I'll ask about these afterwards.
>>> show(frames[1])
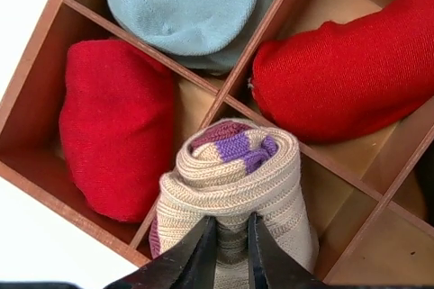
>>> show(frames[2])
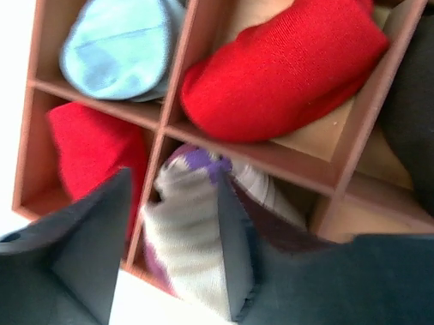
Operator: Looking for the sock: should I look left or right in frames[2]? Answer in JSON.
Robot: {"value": "right"}
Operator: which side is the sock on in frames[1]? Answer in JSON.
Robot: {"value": "left"}
